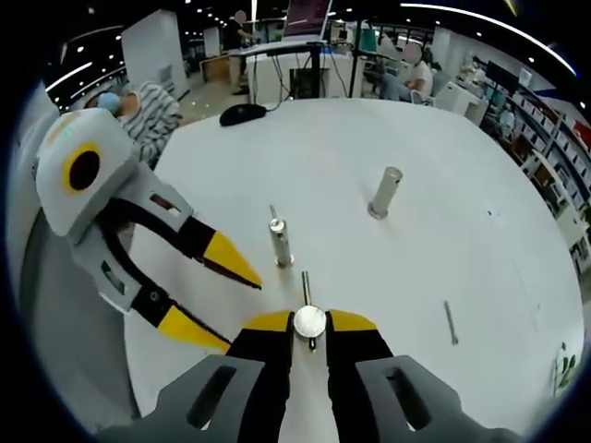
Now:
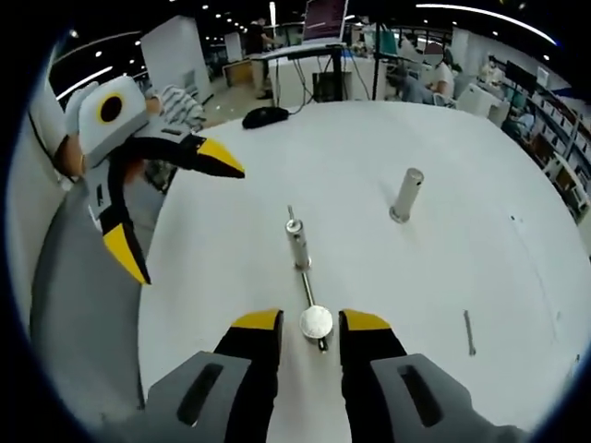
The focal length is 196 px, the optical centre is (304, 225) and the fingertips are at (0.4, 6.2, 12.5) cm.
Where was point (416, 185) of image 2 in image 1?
[395, 183]
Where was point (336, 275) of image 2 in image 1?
[318, 272]
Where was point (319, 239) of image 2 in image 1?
[300, 236]
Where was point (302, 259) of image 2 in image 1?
[284, 257]
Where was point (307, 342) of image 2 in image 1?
[299, 341]
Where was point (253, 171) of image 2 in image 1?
[232, 169]
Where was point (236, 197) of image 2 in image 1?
[218, 193]
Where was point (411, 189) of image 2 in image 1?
[389, 187]
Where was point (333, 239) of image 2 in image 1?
[314, 236]
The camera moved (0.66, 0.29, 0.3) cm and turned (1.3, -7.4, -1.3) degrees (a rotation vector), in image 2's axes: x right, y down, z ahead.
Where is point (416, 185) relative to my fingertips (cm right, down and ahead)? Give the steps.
Same point in image 1: (395, 183)
Lens distortion: too large to triangulate
Depth by eye ≈ 16.8 cm
Right of the camera ≈ 11.0 cm
Down from the camera ≈ -3.9 cm
From the fingertips = (right, down, depth) - fingertips = (11.0, -3.9, 16.8) - (0.4, 6.2, 12.5) = (10.6, -10.1, 4.3) cm
Between the fingers? no
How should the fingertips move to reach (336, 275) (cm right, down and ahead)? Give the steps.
Same point in image 1: (318, 272)
Lens distortion: small
Without the rotation = (318, 272) rotated by (-1.3, 7.4, 1.3) degrees = (343, 278)
Parallax in x = 343 - 336 = 7 px, too small to triangulate
Depth by eye ≈ 18.2 cm
Right of the camera ≈ 3.0 cm
Down from the camera ≈ 4.8 cm
From the fingertips = (right, down, depth) - fingertips = (3.0, 4.8, 18.2) - (0.4, 6.2, 12.5) = (2.6, -1.4, 5.7) cm
Between the fingers? no
